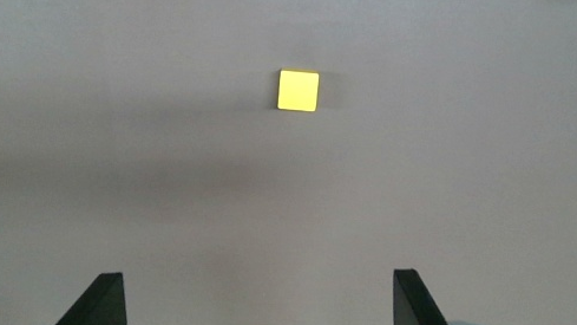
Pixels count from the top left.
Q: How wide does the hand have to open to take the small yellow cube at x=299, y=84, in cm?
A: 5.0 cm.
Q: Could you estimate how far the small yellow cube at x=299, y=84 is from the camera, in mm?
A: 582 mm.
